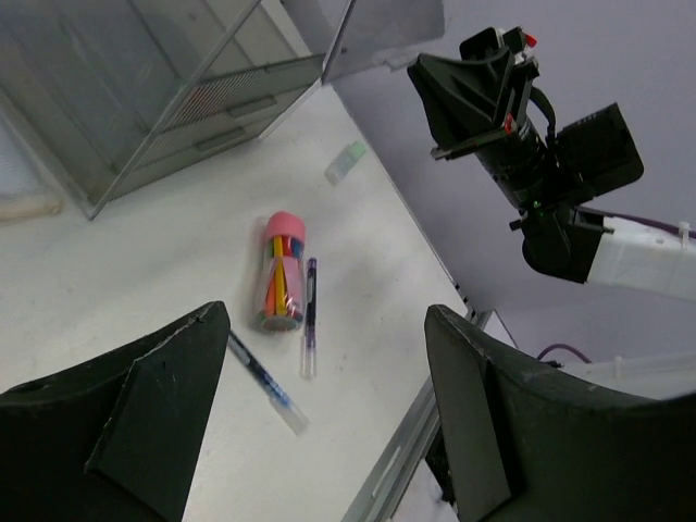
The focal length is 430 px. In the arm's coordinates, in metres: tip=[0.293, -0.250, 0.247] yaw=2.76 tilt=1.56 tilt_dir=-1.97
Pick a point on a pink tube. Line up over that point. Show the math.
Pink tube: at (282, 272)
Where the gripper would land: (93, 444)
Offset right in the picture ≈ 0.101 m
Offset up in the picture ≈ 0.170 m
Picture right, in the arm's axes = (cos(yaw), sin(yaw)) = (cos(2.76), sin(2.76)) = (-0.928, 0.372)
Picture up, in the arm's axes = (-sin(yaw), cos(yaw)) = (-0.372, -0.928)
Move = offset right × picture right + offset up × picture up = 0.101 × (-0.928, 0.372) + 0.170 × (-0.372, -0.928) = (-0.157, -0.120) m
Target = tip + move = (0.293, -0.250) + (-0.157, -0.120) = (0.136, -0.370) m
Length of the move = √((-0.157)² + (-0.120)²) = 0.198 m
Already lined up (within 0.02 m)? 0.198 ≥ 0.02, so no
